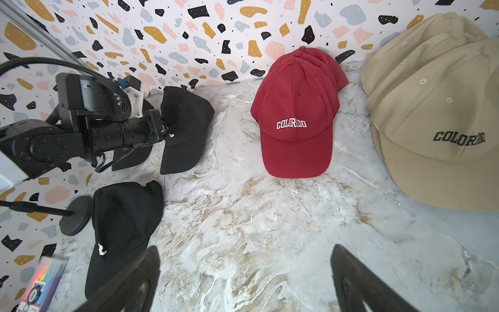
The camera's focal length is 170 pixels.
Which way should the end effector shift to line up with the tan cap at <435, 119>, left or right?
A. left B. right
B
tool tip to the red cap at <295, 106>, distance please
A. 13.7 cm B. 21.2 cm C. 32.9 cm
C
After going 40 cm forward, am I still short of the tan cap at <435, 119>?
A. No B. Yes
A
vertical gripper-frame offset to the tan cap at <435, 119>?
0.8 cm up
